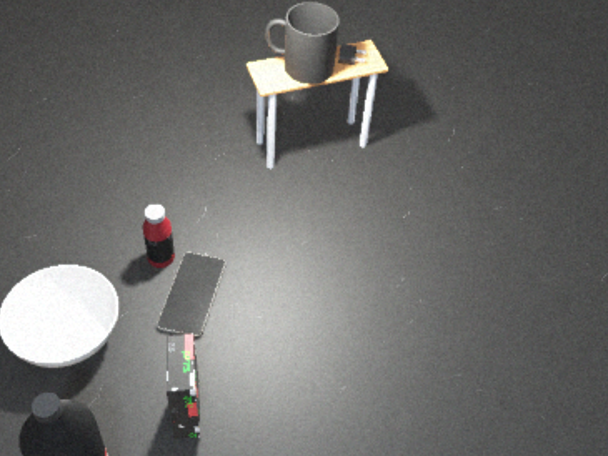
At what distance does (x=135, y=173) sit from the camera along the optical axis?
5.159ft

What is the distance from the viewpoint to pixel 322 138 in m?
1.651

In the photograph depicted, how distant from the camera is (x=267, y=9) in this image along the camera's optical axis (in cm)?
189.0

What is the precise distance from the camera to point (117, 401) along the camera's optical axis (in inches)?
51.06

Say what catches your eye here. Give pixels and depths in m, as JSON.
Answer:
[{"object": "mug", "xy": [307, 50], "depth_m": 1.388}, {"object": "box", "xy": [184, 386], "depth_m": 1.145}, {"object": "bowl", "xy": [59, 315], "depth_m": 1.379}]

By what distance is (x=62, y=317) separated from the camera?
137.7 centimetres

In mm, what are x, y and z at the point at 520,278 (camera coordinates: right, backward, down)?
(392, -1466, 91)

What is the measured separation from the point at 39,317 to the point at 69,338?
63 mm

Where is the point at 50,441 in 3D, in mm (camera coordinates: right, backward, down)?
(-285, -976, 242)

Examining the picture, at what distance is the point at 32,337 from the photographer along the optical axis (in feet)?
4.426

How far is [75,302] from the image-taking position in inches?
54.65

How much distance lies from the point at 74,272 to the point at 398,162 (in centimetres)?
64.4

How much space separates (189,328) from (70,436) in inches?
15.69

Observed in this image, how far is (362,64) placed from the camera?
148.9 cm

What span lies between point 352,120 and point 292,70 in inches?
10.53
